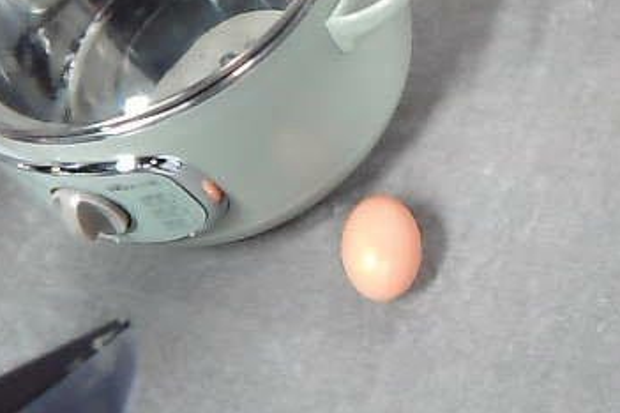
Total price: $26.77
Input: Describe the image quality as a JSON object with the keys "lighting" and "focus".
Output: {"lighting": "bright, with some glare and soft shadows", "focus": "slightly soft"}
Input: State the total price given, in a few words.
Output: $26.77
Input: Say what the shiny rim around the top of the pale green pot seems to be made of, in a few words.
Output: Shiny metal or chrome-look material
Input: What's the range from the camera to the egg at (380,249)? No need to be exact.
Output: roughly 0.41 meters
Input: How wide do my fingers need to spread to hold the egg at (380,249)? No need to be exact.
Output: roughly 0.04 meters
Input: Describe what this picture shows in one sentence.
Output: A brown egg lies on a grey surface beside a pale green electric cooking pot with a control knob, with part of a dark gripper visible at the lower left.
